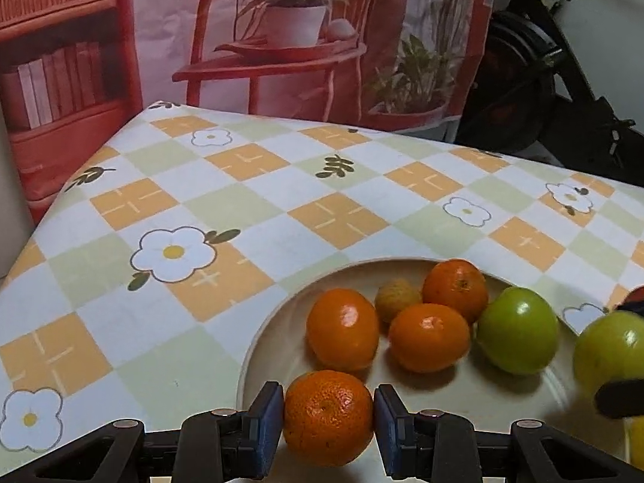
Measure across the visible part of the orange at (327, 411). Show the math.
True span ≈ 3.6 cm
Endpoints: (327, 370), (327, 466)
Span in the image = 466 - 370 = 96 px
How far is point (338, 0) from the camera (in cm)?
75.5
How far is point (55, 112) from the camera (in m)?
0.527
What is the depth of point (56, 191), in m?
0.605
